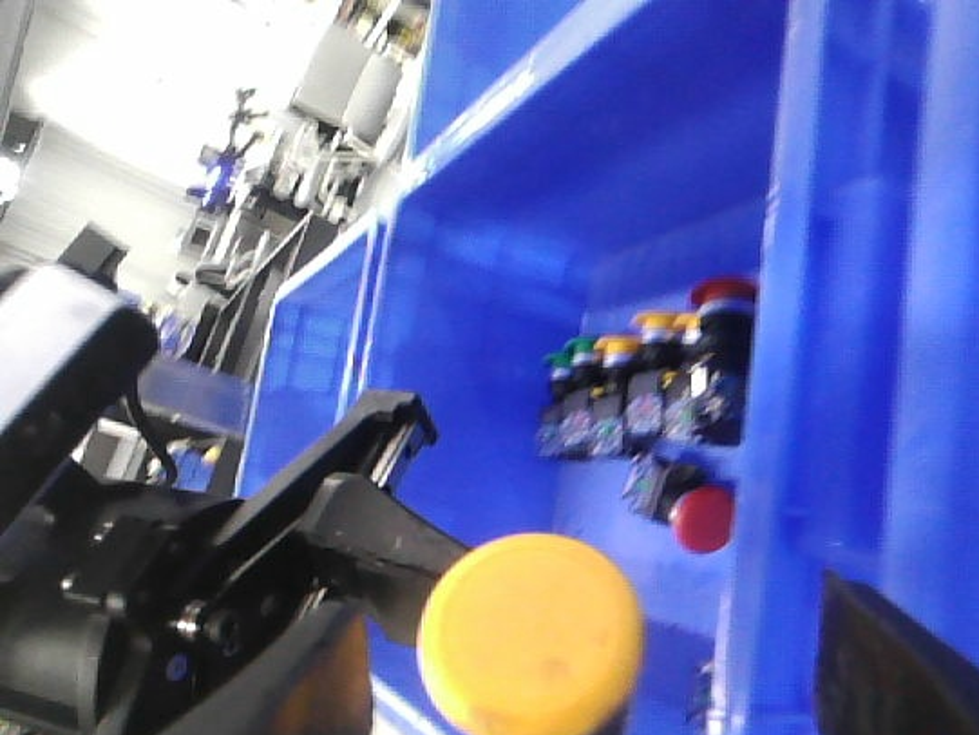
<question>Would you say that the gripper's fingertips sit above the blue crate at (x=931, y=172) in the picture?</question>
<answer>no</answer>
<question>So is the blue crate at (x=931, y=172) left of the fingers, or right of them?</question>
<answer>right</answer>
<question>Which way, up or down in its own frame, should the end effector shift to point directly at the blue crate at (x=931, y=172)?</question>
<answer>up</answer>
